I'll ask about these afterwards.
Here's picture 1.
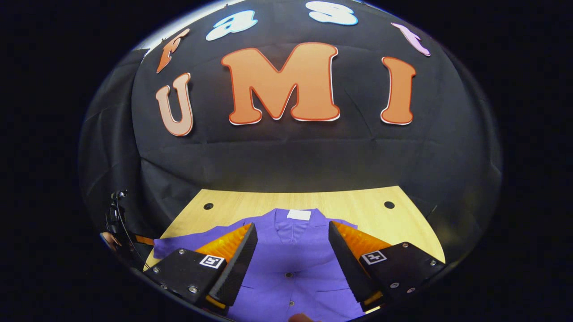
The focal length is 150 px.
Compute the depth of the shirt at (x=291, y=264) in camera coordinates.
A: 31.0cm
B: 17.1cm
A
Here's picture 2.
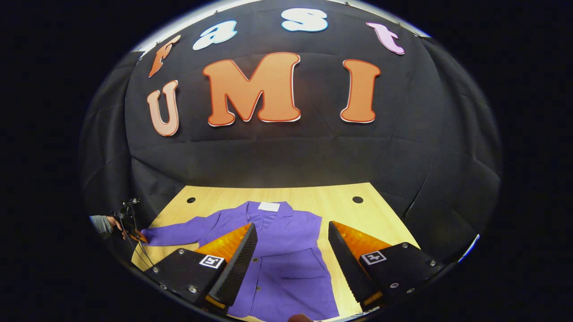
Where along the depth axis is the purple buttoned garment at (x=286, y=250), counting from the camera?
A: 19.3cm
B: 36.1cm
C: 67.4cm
B
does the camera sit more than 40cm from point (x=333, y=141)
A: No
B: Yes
B
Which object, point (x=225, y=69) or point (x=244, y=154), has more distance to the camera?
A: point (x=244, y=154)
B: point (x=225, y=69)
A
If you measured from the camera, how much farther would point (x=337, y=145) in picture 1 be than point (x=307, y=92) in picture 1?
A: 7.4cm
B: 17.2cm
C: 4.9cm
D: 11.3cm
D
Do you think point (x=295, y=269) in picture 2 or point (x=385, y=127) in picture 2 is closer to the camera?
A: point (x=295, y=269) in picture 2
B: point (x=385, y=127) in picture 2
A
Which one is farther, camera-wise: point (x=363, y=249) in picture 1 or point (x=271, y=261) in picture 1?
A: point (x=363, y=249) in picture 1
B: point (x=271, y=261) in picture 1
B
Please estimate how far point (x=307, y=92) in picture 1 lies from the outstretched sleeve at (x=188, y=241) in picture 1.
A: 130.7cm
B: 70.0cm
B
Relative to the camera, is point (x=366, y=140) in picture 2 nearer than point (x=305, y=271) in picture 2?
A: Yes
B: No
B
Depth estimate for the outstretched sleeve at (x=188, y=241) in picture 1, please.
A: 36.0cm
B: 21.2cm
A
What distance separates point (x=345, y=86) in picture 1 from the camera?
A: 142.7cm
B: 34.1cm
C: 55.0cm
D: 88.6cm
B
